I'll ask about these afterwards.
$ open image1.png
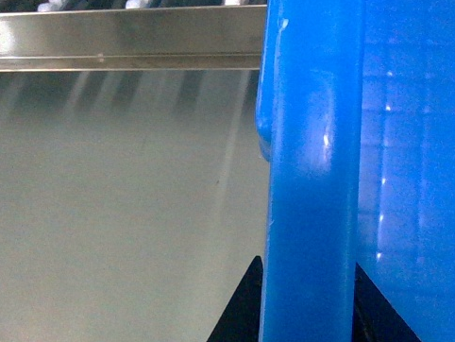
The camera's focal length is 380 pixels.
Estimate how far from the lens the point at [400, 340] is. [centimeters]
The camera is 6.4cm from the point at [400, 340].
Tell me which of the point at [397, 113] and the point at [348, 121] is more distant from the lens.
The point at [397, 113], it's more distant.
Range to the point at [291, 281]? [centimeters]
That's 6.5cm.
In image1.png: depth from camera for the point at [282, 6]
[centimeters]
7.4cm.
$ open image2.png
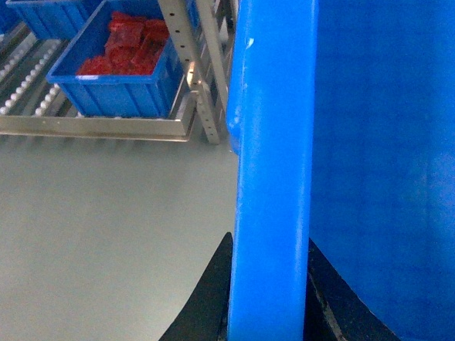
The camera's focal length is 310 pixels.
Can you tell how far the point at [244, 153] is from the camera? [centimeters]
Approximately 6.9cm.
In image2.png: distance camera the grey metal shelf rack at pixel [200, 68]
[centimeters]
Looks like 100.7cm.
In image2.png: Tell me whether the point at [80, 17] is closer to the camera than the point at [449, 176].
No.
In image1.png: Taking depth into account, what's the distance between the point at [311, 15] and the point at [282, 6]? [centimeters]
My estimate is 0.6cm.
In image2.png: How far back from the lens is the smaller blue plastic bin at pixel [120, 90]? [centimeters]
96.4cm, roughly.
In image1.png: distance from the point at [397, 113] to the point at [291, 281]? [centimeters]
~18.1cm
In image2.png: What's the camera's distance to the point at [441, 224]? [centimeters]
20.8cm from the camera.
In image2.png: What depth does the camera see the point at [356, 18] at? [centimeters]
Its depth is about 23.9cm.
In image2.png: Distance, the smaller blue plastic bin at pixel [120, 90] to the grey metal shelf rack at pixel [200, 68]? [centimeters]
Somewhere around 25.9cm.
